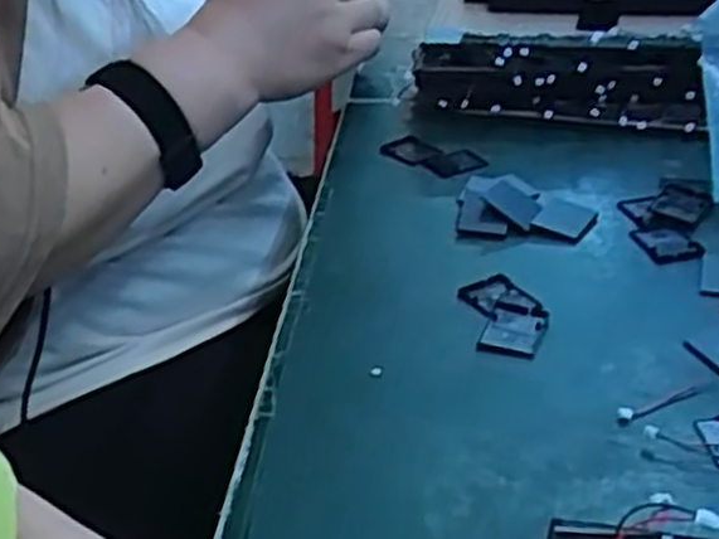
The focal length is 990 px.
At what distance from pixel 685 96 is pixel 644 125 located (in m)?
0.032

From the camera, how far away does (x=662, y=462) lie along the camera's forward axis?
0.347 m

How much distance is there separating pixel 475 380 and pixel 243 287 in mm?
332

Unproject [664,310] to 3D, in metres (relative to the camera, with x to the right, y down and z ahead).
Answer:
(0.130, 0.018, 0.426)

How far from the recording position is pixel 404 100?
65.3 cm

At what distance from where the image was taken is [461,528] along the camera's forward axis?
32.4 cm

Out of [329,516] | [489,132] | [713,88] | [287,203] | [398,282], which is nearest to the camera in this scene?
[329,516]

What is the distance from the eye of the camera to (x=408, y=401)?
389 mm

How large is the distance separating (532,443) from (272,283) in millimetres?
386

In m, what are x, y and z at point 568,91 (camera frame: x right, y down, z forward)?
(0.126, -0.107, 0.597)

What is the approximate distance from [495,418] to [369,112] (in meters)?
0.341

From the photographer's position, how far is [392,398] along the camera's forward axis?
1.286 feet

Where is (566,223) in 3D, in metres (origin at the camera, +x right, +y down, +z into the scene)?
(0.103, -0.023, 0.496)

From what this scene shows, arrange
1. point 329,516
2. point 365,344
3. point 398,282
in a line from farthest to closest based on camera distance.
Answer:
point 398,282 → point 365,344 → point 329,516

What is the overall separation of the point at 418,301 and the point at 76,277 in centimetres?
26.9

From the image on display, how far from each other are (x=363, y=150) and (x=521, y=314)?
0.677ft

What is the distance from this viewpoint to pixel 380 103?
66.9cm

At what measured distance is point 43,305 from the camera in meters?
0.615

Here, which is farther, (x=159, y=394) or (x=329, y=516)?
(x=159, y=394)

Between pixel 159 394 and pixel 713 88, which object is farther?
pixel 159 394

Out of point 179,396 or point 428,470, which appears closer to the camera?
point 428,470

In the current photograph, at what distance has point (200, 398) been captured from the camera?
2.149 feet

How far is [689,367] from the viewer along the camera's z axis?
1.286 feet
